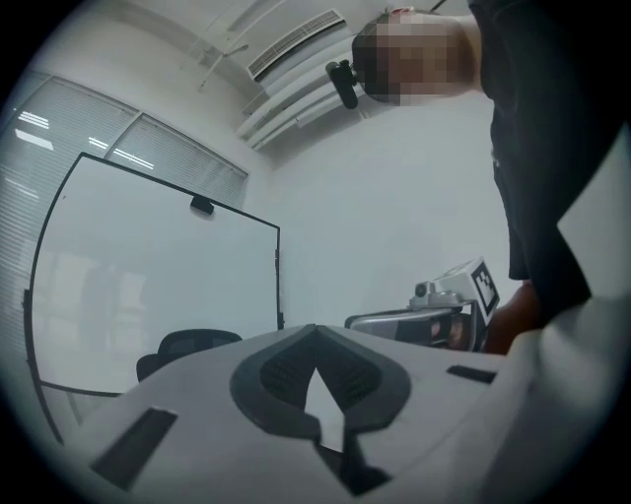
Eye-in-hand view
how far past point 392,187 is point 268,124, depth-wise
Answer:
Along the depth axis, point 268,124 lies beyond point 392,187 by 322 mm.
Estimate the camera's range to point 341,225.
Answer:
In camera coordinates, point 341,225 has a depth of 894 mm.
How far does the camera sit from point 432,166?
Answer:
Relative to the camera, point 432,166 sits at a depth of 648 mm.
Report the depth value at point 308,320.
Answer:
The z-distance from the camera to point 308,320 is 876 mm.
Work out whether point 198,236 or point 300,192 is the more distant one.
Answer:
In this photo, of point 198,236 and point 300,192, the more distant one is point 300,192.
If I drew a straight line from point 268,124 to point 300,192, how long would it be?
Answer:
The distance separating point 268,124 and point 300,192 is roughly 754 mm.
